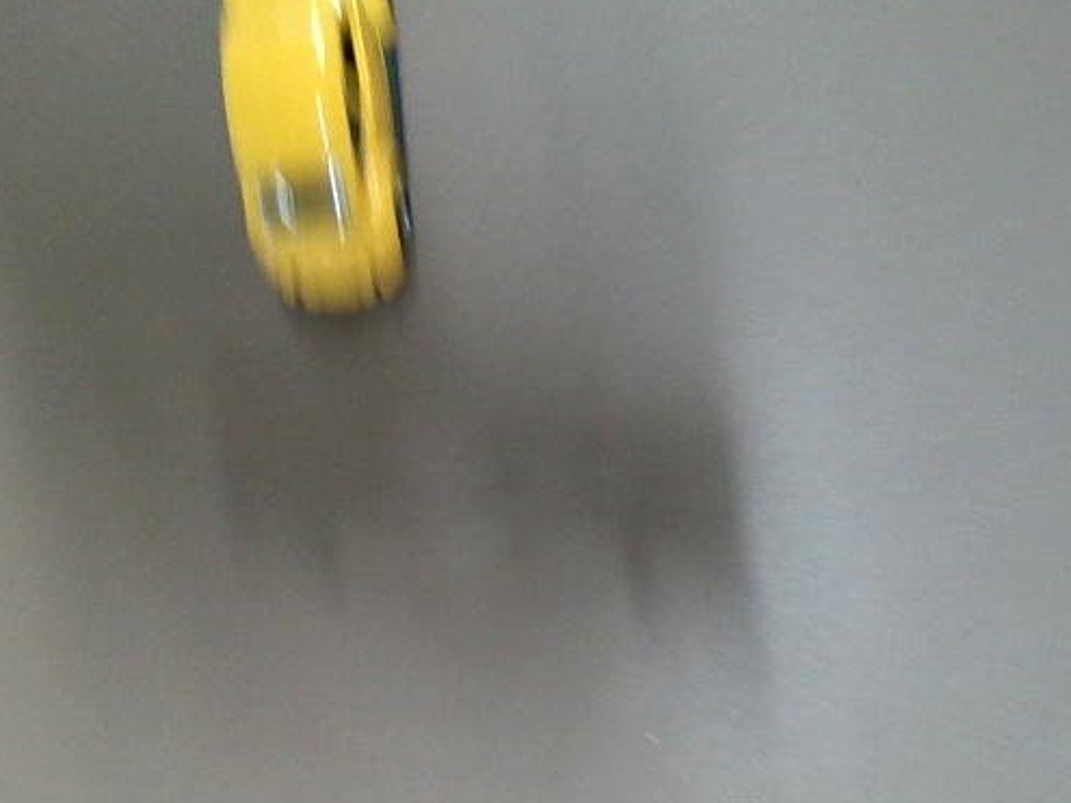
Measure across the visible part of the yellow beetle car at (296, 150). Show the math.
Physical span ≈ 4.9 cm
Edges: (234, 156), (402, 142)
Span in pixels = √((402 − 234)² + (156 − 142)²) = 169 px
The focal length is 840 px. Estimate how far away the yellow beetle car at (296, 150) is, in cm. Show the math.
Distance from the camera = focal length × physical span ÷ span in pixels = 840 × 4.9 ÷ 169 = 24.4 cm
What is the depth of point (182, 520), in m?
0.282
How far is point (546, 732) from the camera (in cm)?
27.1
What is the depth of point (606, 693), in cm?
26.7
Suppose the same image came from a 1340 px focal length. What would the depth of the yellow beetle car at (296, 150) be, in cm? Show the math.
Distance from the camera = focal length × physical span ÷ span in pixels = 1340 × 4.9 ÷ 169 = 38.9 cm
